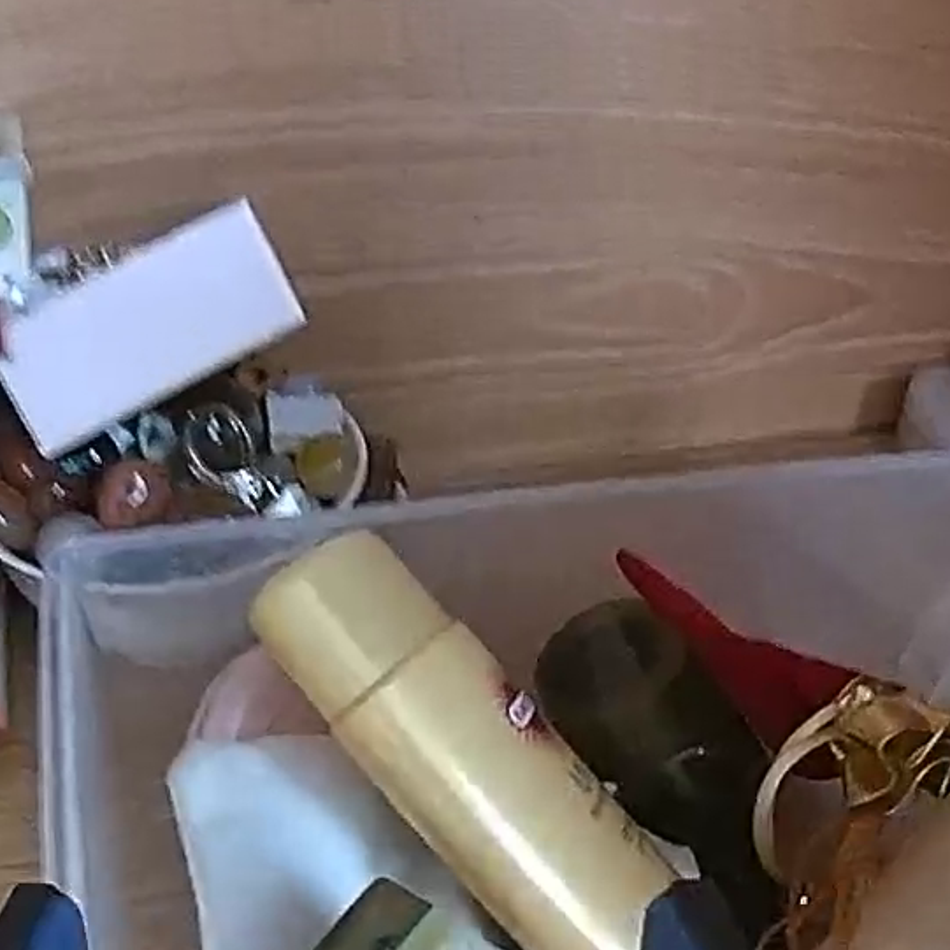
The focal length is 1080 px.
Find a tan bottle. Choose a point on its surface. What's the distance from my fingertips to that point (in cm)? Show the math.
Where the fingertips would meet: at (368, 912), depth ~ 13.1 cm
Tan bottle: at (403, 685), depth ~ 16.7 cm
Ahead = object depth - fingertip depth = 16.7 - 13.1 = 3.6 cm
Right of the fingertips ~ 0.5 cm
Down from the fingertips ~ -2.6 cm
Total distance = sqrt(ahead**2 + right**2 + down**2) = sqrt(3.6**2 + 0.5**2 + (-2.6)**2) = 4.5 cm
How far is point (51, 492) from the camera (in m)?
0.253
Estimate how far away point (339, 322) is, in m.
0.329
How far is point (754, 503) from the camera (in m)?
0.248
